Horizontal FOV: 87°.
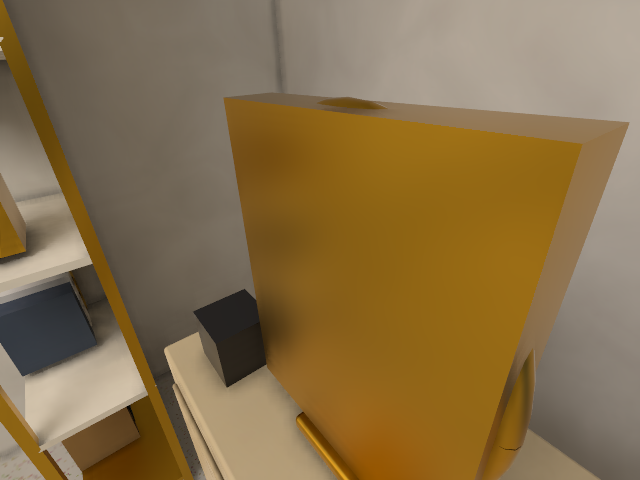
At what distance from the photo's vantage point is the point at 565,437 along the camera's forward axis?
42.84 inches

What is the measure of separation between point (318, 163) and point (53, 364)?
1359 mm

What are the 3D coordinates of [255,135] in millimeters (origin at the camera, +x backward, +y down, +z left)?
(-443, -137, 84)

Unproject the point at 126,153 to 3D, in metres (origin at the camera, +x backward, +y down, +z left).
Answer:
(-1.374, -0.351, 0.786)

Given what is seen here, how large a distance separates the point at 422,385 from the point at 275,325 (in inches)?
13.11

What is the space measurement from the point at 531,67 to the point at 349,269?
0.818m

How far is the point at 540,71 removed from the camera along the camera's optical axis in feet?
2.710

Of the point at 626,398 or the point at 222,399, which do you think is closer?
the point at 222,399

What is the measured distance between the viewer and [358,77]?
4.211ft

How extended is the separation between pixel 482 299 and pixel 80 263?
0.924 meters

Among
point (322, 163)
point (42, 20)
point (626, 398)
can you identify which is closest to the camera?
point (322, 163)

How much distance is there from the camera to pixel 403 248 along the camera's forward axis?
0.297 meters

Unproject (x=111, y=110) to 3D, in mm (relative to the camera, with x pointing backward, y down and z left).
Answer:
(-1293, -495, 797)

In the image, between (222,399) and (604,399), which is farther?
(604,399)

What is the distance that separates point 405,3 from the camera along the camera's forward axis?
1042 millimetres

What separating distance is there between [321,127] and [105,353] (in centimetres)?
129.7

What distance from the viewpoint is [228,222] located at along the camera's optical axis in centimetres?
177.2

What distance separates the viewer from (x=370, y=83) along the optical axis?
1.248 m

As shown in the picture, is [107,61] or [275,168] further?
[107,61]

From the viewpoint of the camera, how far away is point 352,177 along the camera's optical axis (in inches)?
12.58

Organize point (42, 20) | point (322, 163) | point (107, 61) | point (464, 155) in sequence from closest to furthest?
point (464, 155)
point (322, 163)
point (42, 20)
point (107, 61)

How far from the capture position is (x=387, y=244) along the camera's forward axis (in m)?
0.311

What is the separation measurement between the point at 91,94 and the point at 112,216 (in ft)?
1.552
